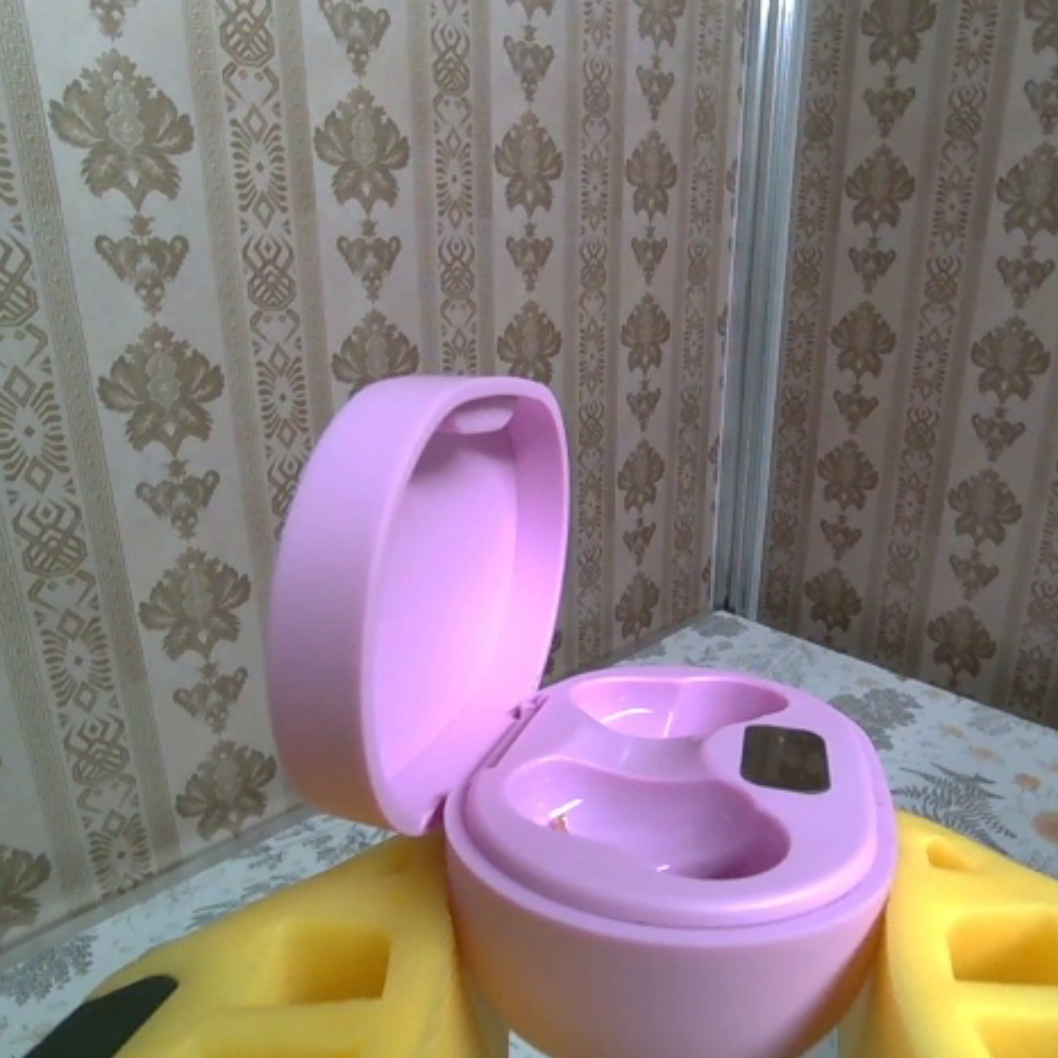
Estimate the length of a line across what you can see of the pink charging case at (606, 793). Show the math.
Real size ≈ 5.8 cm
Opposite edges: (306, 467), (826, 1032)
Size in pixels = √((826 - 306)² + (1032 - 467)²) = 768 px
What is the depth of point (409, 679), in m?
0.085
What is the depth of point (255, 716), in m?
0.604
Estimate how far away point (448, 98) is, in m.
0.597
